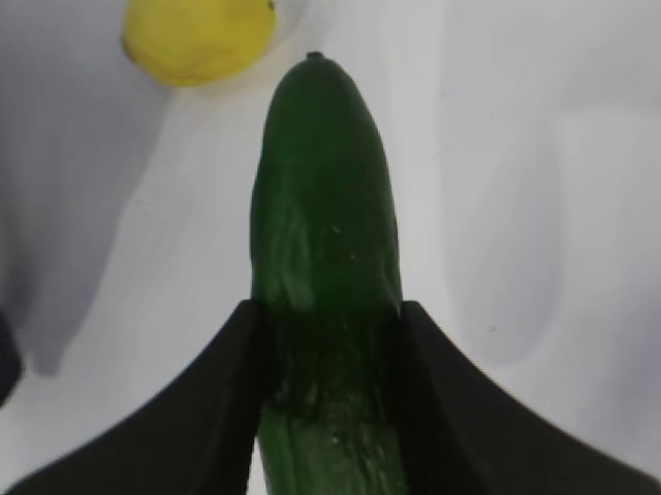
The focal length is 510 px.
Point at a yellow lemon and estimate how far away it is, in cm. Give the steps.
Pixel: (196, 35)
Endpoints: (123, 43), (266, 43)
Apparent size = 266 - 123 = 143 px
Actual size ≈ 7.0 cm
Distance = focal length * actual size / apparent size = 510 * 7.0 / 143 = 25.0 cm
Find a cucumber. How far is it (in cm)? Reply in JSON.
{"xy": [325, 195], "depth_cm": 10.5}
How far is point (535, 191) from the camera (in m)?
0.244
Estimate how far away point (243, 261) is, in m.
0.267
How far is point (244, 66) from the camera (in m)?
0.251
